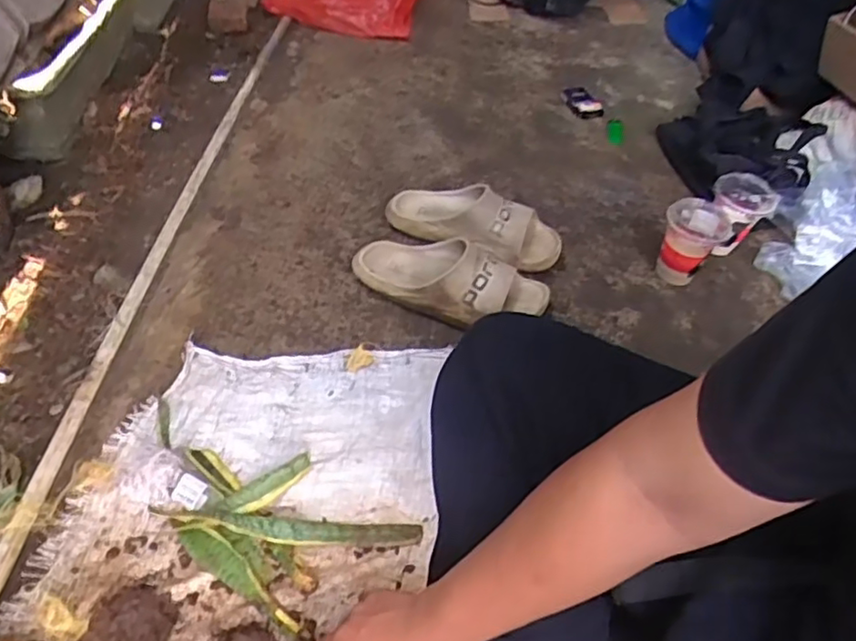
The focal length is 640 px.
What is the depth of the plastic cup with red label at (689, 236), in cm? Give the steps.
Edges: (719, 207), (658, 276)
Actual size ≈ 15.1 cm
Size in pixels = √((719 − 658)² + (276 − 207)²) = 92 px
Depth = focal length × actual size / size in pixels = 640 × 15.1 / 92 = 105.0 cm
